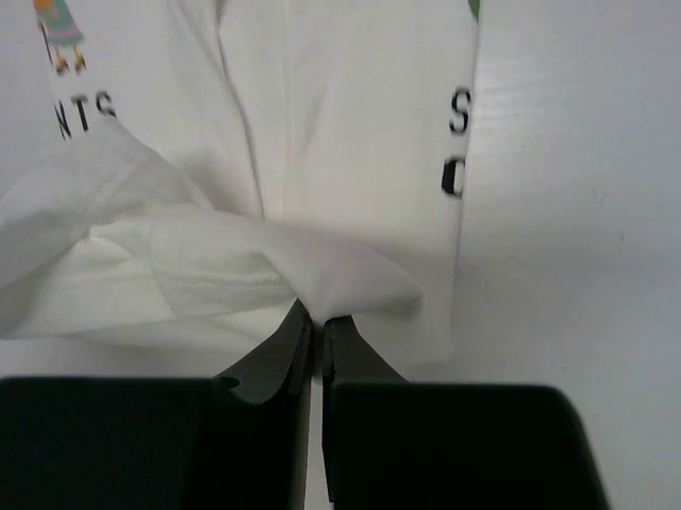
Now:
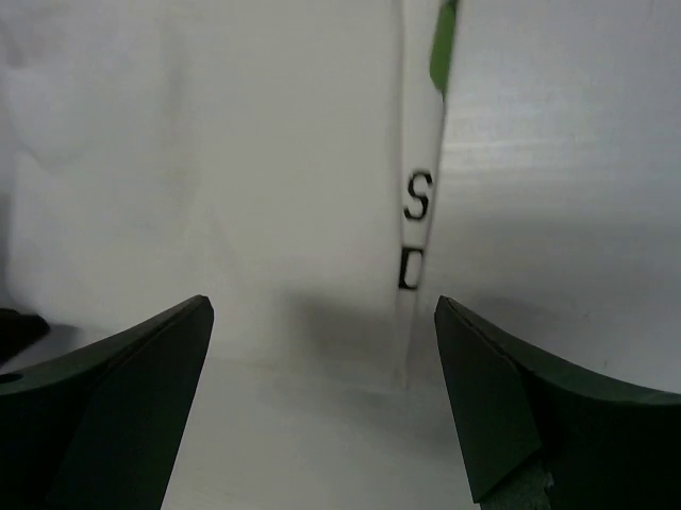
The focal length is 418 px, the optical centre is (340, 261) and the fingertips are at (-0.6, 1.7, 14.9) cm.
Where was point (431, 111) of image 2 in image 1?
[468, 30]
